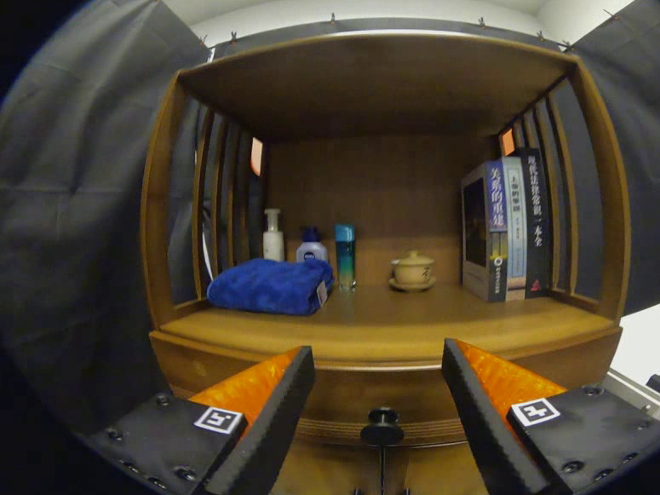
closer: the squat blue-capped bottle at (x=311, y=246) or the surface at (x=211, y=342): The surface at (x=211, y=342).
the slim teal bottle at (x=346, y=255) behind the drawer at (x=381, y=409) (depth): 36.0 centimetres.
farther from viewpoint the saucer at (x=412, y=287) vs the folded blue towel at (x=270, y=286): The saucer.
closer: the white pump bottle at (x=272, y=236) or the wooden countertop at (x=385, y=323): The wooden countertop.
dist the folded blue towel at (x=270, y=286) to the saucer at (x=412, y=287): 26.1 centimetres.
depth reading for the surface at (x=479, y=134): 53.3 centimetres.
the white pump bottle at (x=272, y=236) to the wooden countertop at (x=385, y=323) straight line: 35.0 centimetres.
